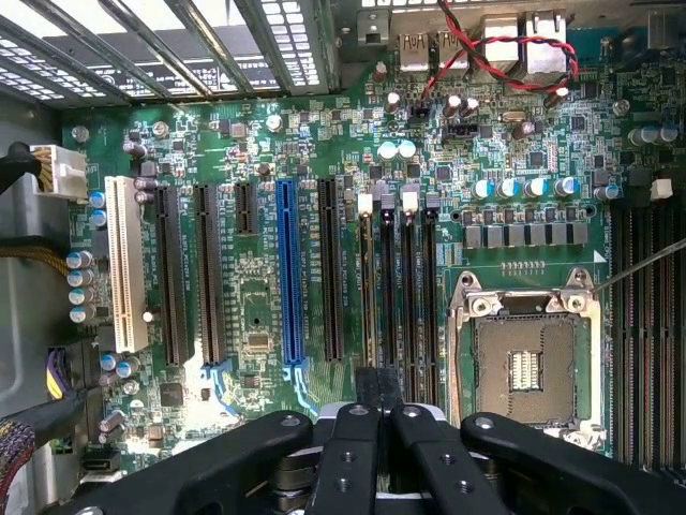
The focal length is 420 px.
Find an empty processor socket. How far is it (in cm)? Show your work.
Location: (525, 365)
Edge pixels: (477, 370), (573, 370)
Size in pixels = 573 − 477 = 96 px
Actual size ≈ 4.9 cm
Distance from the camera = focal length × actual size ÷ size in pixels = 420 × 4.9 ÷ 96 = 21.4 cm
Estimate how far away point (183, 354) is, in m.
0.22
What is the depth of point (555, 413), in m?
0.21
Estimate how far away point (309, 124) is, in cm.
21.3
